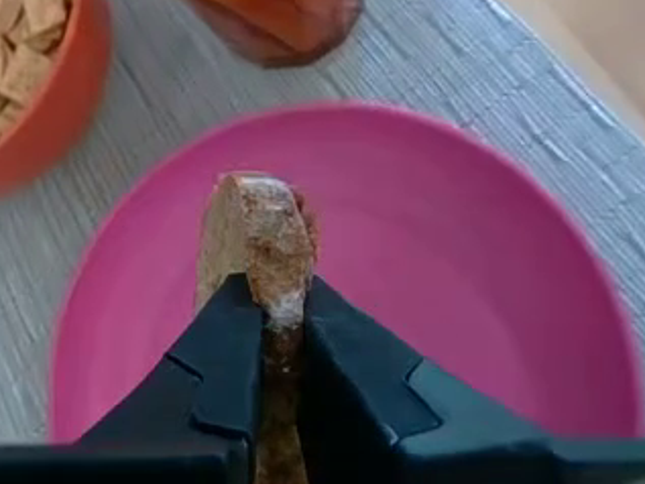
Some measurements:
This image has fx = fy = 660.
### Which sits further from the lens, the spot at pixel (580, 7) or the spot at pixel (235, 328)?
The spot at pixel (580, 7) is the farther one.

### For this image, determine the depth of the spot at pixel (336, 363). In m, please.
0.08 metres from the camera.

### In this picture, how far from the camera is the spot at pixel (249, 385)? In m, please.
The depth is 0.07 metres.

### please estimate depth for the spot at pixel (133, 1)
In m, please.
It's 0.29 metres away.

### Which one's nearer, the spot at pixel (176, 379) or the spot at pixel (414, 224)?
The spot at pixel (176, 379) is closer.

